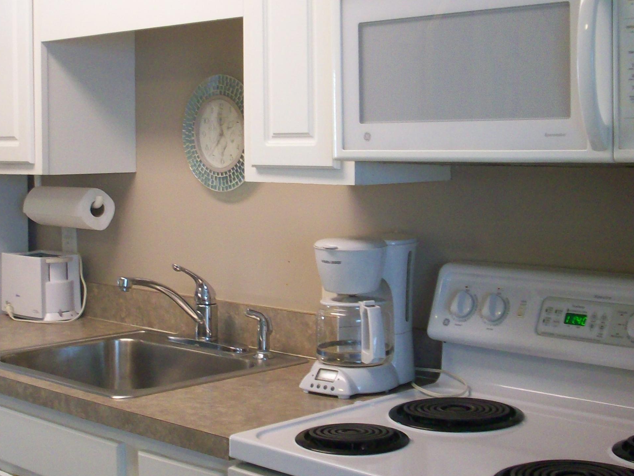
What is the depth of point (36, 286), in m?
3.244
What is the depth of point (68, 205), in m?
2.945
